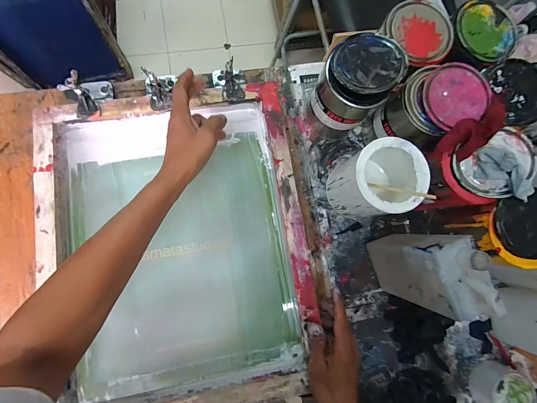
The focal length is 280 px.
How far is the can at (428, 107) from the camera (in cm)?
47.6
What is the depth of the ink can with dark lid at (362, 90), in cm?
44.9
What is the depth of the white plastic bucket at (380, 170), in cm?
47.1
